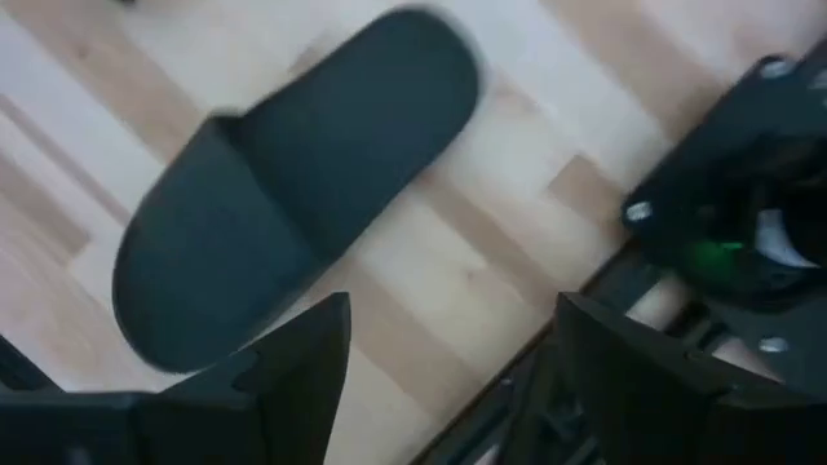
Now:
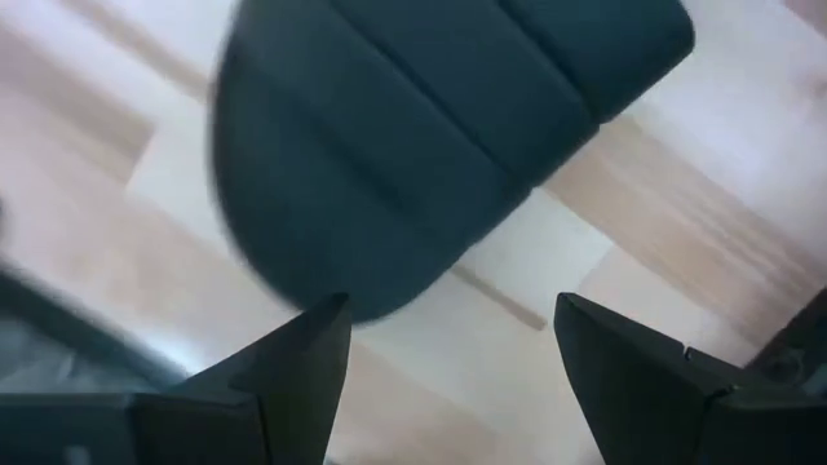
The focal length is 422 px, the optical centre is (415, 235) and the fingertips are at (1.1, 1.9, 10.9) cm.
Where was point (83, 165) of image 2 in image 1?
[38, 253]
